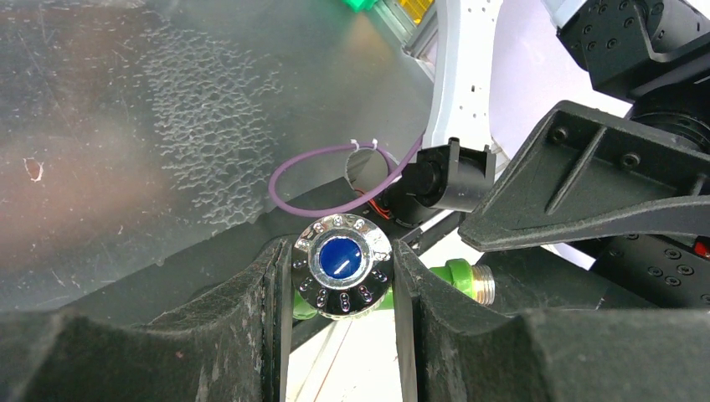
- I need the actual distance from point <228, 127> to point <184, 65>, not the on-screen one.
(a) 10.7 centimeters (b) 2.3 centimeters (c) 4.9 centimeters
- a
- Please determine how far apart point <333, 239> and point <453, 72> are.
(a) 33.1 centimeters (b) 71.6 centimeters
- a
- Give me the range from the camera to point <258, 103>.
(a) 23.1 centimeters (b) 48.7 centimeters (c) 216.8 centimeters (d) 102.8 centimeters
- b
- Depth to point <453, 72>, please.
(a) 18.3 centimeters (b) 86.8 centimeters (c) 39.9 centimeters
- c
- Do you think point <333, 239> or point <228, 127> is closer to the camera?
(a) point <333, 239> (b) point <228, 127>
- a
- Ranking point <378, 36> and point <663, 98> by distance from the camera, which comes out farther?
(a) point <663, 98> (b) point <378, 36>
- b
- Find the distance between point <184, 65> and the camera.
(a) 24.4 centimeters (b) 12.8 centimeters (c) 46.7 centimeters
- c
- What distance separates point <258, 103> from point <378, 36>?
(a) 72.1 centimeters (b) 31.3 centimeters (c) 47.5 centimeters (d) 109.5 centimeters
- b
